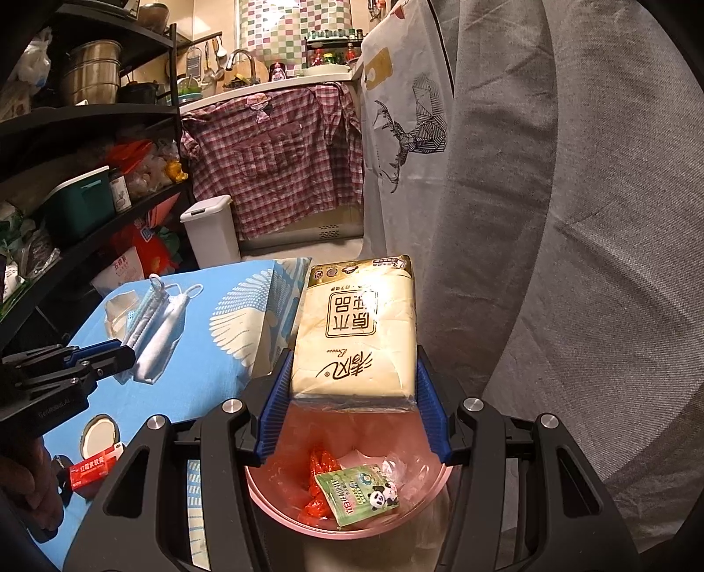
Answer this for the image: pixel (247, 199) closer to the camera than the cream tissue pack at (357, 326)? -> no
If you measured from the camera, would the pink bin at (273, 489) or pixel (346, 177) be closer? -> pink bin at (273, 489)
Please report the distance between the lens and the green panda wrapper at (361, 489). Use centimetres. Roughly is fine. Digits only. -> 34
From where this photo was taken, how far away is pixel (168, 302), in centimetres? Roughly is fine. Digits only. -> 20
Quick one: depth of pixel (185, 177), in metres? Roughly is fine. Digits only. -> 0.99
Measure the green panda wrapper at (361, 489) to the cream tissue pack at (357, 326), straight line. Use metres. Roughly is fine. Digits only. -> 0.38
